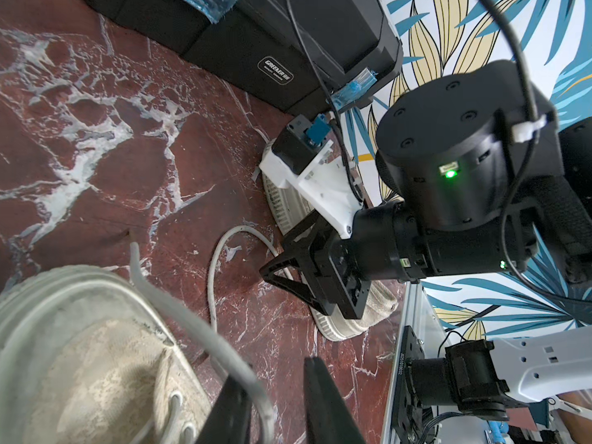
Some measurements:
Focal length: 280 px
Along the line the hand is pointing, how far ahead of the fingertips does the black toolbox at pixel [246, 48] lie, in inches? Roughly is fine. about 12 inches
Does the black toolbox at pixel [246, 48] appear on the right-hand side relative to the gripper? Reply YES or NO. NO
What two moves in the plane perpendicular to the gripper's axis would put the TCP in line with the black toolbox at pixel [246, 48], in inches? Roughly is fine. left: 1 inch; up: 4 inches
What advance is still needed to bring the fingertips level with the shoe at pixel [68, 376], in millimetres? about 14 millimetres
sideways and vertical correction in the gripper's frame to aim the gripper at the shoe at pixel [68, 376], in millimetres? left: 90 millimetres; down: 24 millimetres
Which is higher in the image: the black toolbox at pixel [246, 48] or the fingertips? the black toolbox at pixel [246, 48]
